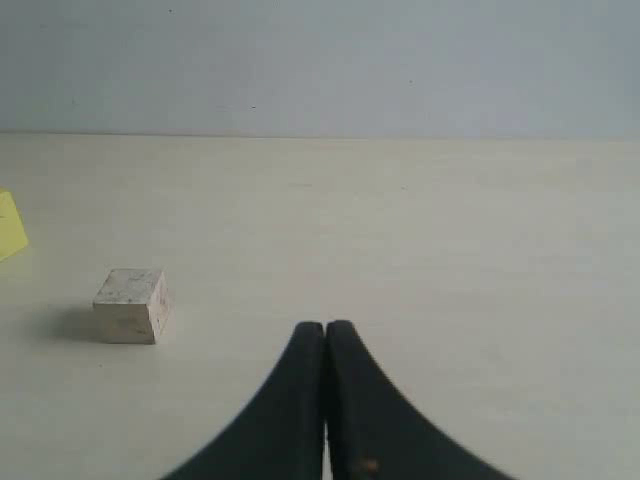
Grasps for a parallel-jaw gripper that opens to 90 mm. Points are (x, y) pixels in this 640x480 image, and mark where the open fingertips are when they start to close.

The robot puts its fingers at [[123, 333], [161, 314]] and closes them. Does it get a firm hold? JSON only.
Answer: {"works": false, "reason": "too_narrow"}

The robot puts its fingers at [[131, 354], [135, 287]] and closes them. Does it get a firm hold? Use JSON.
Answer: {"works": true}

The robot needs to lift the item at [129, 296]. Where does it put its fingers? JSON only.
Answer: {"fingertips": [[85, 313], [191, 318]]}

